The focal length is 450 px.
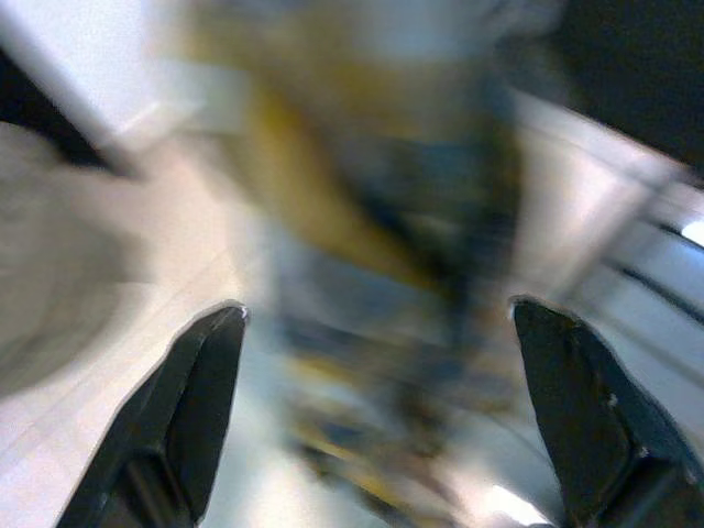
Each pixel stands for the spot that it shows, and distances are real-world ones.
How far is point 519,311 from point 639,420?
1.63 inches

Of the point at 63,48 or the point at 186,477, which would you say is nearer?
the point at 186,477

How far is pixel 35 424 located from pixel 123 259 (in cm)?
33.4

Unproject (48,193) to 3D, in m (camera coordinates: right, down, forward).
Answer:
(-0.526, -0.117, 0.773)

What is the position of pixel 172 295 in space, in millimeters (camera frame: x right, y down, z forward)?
(-351, 68, 871)

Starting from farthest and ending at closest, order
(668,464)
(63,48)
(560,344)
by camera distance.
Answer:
(63,48) → (560,344) → (668,464)

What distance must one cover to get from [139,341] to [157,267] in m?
0.149

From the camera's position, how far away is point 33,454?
0.779 metres

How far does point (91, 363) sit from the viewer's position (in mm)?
837

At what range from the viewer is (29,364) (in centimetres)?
78.0

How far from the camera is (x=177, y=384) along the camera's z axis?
0.076 m

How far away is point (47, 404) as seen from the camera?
2.672 ft

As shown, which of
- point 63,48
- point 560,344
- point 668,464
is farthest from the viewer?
point 63,48

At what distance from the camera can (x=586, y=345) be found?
8.3 centimetres

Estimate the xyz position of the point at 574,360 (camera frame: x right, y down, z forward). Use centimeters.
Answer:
(4.2, 1.9, 8.3)

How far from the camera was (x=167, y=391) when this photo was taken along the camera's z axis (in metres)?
0.075

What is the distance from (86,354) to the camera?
84.4 cm

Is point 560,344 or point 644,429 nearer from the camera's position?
point 644,429

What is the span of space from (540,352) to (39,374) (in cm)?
95.2

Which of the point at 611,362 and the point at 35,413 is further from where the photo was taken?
the point at 35,413

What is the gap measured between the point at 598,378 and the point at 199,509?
0.244 ft

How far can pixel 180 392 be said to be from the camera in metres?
0.074

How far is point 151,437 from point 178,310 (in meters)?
0.849
